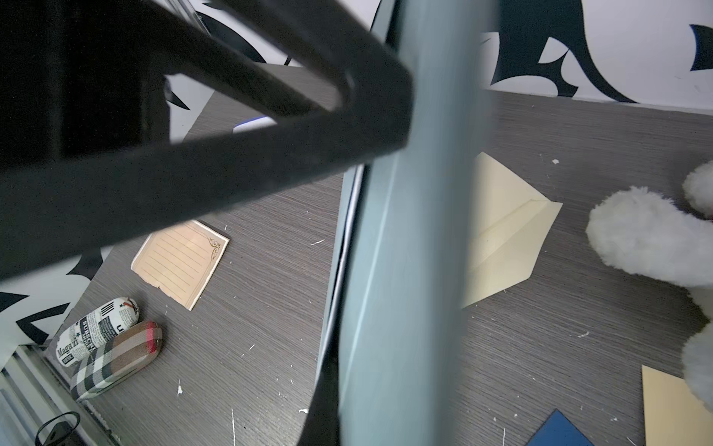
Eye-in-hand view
<question>quick q: point column 259, row 272 farther from cam than point column 490, row 316? (yes/no)</question>
<answer>yes</answer>
<question>What distance separates point column 638, row 12 from the camera (m)?</question>
<answer>0.322</answer>
<question>Report the depth value at point column 622, row 372. I need it in m.</question>
<answer>0.271</answer>
<question>Can you tell how far point column 136, row 413 is from the camera (m)?</question>
<answer>0.370</answer>
<question>Range to point column 220, row 411 (m)?</question>
<answer>0.346</answer>
<question>what is distance of point column 306, row 288 to the camera
I need it in m.</question>
<answer>0.381</answer>
